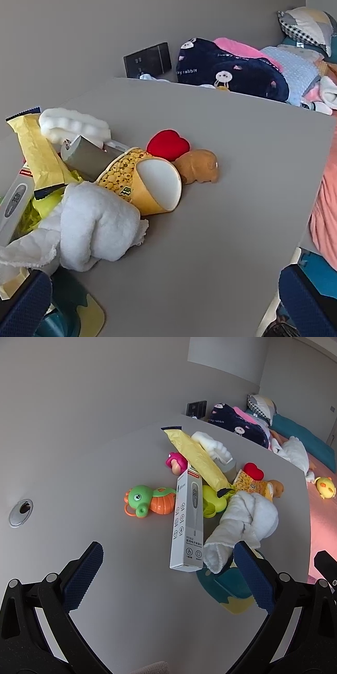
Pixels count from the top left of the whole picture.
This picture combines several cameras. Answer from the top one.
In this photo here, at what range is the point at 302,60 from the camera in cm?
101.6

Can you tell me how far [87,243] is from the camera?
7.35 inches

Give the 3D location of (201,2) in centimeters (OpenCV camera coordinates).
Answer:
(11.4, -57.6, 82.7)

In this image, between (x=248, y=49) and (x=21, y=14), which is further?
(x=248, y=49)

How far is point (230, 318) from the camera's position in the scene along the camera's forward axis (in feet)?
0.553

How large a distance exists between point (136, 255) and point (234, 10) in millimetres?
1145

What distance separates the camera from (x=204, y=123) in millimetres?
390

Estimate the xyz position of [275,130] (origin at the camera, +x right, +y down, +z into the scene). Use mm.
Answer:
(146, -55, 359)

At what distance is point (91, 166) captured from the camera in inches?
11.16

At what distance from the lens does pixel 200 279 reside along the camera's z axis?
197mm

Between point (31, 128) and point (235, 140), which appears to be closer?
point (31, 128)

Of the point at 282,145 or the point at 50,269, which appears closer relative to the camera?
the point at 50,269

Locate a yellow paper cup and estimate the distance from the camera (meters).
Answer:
[146, 177], 0.249 meters

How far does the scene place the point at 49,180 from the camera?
0.244m

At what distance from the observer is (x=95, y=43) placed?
1.851 feet

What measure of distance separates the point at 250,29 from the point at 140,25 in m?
0.803

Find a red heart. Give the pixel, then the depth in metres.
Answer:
[168,144], 0.317 metres

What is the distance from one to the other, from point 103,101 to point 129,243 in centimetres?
36.9

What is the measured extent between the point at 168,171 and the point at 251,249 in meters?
0.102
